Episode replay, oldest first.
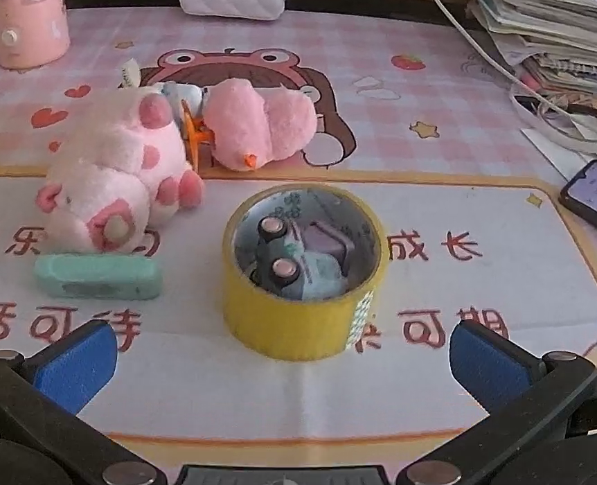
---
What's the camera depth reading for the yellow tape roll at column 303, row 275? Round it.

23 cm.

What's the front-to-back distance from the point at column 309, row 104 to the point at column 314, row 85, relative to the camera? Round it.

12 cm.

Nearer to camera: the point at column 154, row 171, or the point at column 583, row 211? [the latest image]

The point at column 154, row 171.

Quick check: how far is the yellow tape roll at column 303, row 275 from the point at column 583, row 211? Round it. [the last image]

24 cm.

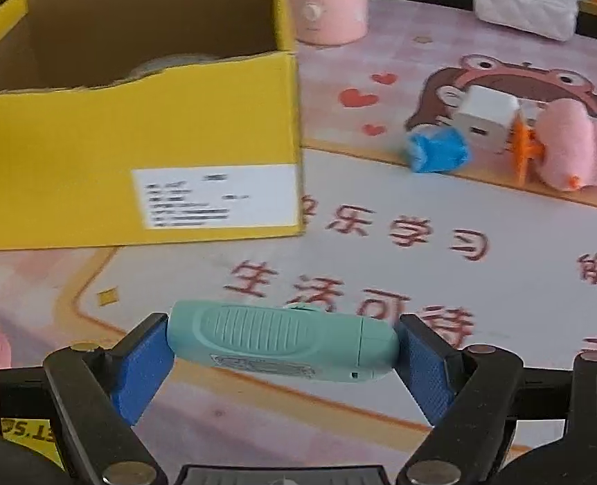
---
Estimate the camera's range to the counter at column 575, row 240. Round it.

29 cm.

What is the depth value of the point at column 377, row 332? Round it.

12 cm.

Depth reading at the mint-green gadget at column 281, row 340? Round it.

12 cm.

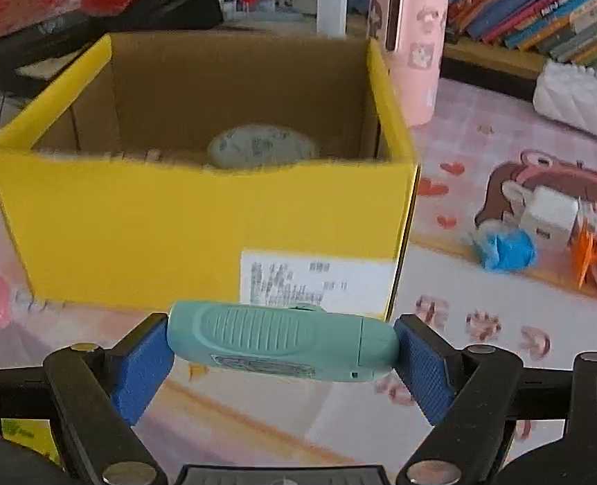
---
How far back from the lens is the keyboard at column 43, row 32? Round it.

63 cm.

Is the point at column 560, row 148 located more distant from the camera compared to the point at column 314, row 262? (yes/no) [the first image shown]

Yes.

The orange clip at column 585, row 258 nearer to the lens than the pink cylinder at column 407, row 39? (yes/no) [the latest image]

Yes.

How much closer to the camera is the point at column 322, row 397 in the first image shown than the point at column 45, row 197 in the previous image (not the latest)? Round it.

4 cm.

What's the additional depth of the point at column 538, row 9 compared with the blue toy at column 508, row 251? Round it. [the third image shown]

27 cm.

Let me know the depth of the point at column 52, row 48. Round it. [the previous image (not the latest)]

41 cm.

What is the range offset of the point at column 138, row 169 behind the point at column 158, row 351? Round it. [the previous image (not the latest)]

14 cm.

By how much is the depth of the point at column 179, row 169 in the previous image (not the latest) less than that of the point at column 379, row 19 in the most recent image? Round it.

21 cm.

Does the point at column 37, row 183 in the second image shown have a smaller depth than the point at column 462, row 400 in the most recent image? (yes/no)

No.

